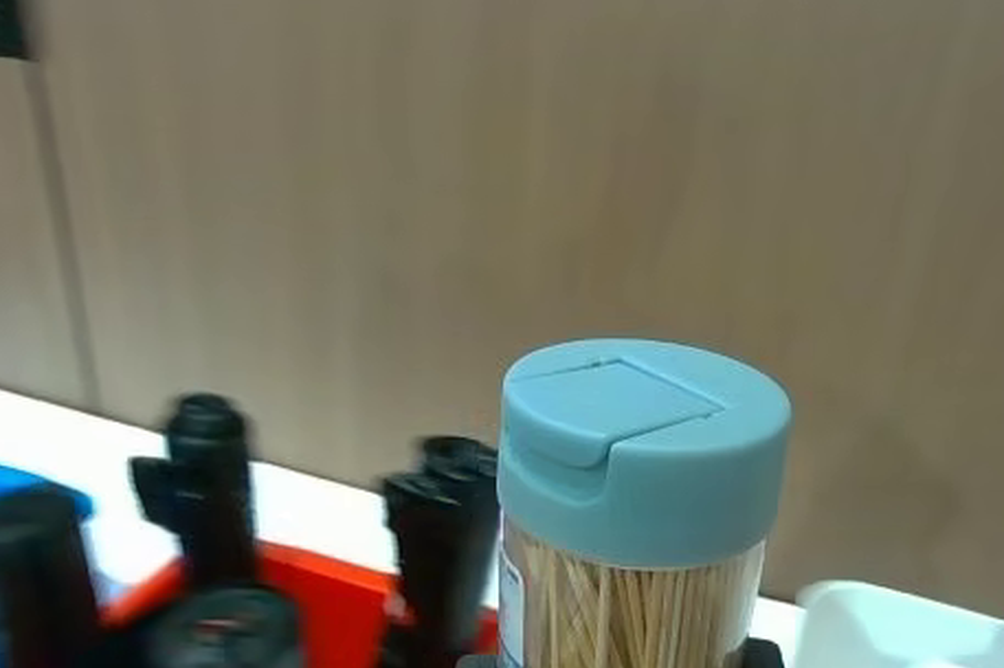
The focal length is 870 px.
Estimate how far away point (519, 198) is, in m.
0.504
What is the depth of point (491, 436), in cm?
57.9
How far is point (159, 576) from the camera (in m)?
0.415
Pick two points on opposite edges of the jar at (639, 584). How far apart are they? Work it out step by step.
Real size: about 4.0 cm
Opposite edges: (499, 577), (756, 591)
Size in pixels = sqrt((756 - 499)^2 + (591 - 577)^2) = 257 px
